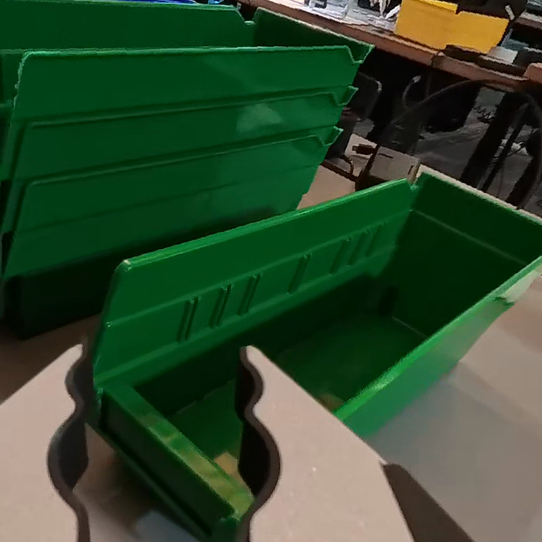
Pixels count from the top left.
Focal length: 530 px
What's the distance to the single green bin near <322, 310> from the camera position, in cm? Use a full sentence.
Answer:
The range from the camera to the single green bin near <322, 310> is 38.1 centimeters.
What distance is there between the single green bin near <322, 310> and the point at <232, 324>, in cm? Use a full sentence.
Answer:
The estimated distance from the point at <232, 324> to the single green bin near <322, 310> is 10.7 centimeters.
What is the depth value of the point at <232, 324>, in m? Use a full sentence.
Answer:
The range from the camera to the point at <232, 324> is 0.290 meters.
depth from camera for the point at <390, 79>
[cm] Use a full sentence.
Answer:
Along the camera's viewing axis, the point at <390, 79> is 208.9 centimeters out.
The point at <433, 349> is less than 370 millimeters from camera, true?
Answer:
Yes
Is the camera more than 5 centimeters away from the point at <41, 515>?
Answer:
Yes
